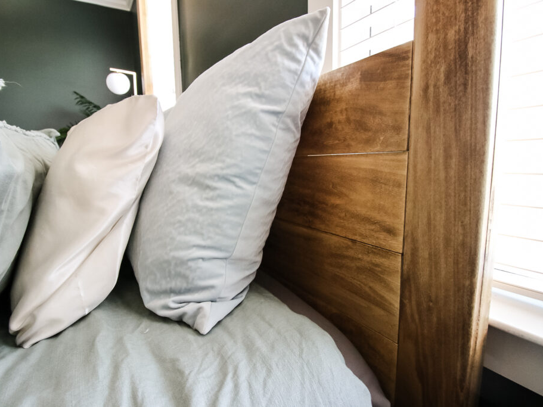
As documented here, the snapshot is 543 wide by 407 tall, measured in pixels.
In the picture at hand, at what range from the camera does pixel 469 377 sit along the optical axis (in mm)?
375

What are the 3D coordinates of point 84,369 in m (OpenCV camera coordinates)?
(-0.23, 0.21, 0.35)

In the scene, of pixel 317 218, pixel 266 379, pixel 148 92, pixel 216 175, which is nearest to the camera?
pixel 266 379

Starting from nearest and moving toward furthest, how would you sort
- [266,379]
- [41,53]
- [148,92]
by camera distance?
[266,379] → [148,92] → [41,53]

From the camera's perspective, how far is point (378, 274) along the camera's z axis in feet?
1.48

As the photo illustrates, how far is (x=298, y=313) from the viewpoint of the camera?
0.52 meters

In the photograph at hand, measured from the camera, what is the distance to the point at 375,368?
1.58ft

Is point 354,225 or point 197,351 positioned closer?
point 197,351

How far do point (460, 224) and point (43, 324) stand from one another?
0.60 m

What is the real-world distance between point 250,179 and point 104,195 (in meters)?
0.24

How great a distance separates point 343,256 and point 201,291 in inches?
9.8

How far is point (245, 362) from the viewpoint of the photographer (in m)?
0.37

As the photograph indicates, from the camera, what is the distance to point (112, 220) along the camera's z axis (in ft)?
1.49

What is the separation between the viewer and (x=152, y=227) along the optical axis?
0.46 meters

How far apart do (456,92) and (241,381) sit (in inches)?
17.3

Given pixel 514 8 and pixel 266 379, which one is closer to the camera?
pixel 266 379

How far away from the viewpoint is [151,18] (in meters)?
2.39

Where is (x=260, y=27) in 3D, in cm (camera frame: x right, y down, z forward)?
(-4, -72, 116)

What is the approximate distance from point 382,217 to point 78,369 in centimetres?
46

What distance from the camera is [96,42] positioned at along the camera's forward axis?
138 inches

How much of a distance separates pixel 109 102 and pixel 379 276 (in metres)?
4.18

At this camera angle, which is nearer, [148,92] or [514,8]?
[514,8]

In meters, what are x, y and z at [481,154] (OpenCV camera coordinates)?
(0.25, -0.06, 0.34)
